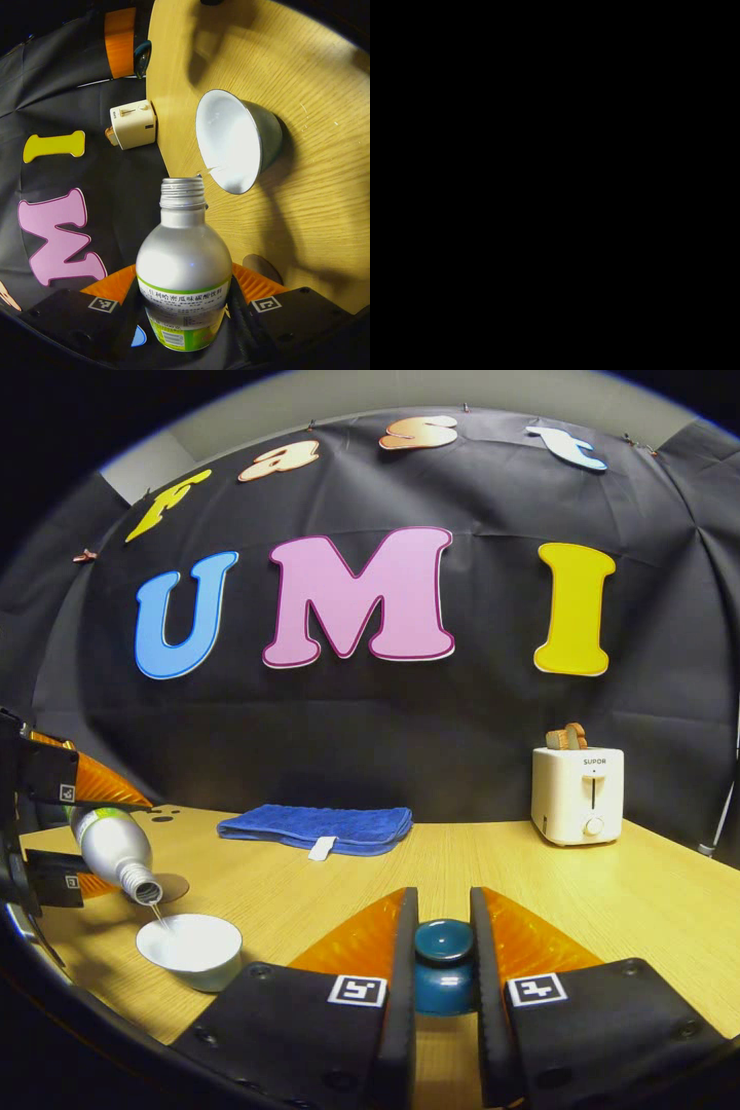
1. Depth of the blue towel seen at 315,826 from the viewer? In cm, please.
59.8 centimetres
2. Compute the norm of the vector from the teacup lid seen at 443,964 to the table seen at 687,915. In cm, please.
29.1 centimetres
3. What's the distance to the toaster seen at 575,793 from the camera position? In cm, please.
40.4 centimetres
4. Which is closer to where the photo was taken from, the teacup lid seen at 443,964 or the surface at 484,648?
the teacup lid seen at 443,964
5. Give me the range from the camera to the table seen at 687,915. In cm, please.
15.3 centimetres
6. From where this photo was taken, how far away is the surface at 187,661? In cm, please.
64.9 centimetres
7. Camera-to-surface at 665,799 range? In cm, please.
45.2 centimetres
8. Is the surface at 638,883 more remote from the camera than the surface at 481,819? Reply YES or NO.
NO
